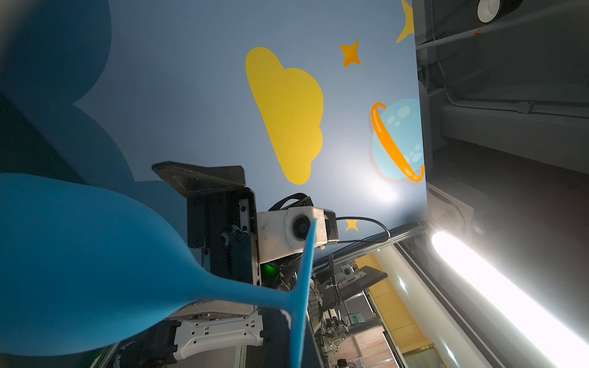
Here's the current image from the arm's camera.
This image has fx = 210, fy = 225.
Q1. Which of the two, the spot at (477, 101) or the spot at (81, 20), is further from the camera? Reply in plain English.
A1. The spot at (477, 101) is the farther one.

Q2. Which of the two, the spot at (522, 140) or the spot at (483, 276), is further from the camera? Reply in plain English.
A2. The spot at (522, 140) is the farther one.

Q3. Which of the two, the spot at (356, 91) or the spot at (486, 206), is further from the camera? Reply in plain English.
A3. The spot at (486, 206) is the farther one.

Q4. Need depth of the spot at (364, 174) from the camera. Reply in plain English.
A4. Its depth is about 69 cm.

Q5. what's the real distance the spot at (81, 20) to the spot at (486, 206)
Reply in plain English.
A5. That's roughly 305 cm.

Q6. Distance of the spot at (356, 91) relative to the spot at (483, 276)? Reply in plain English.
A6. About 59 cm.

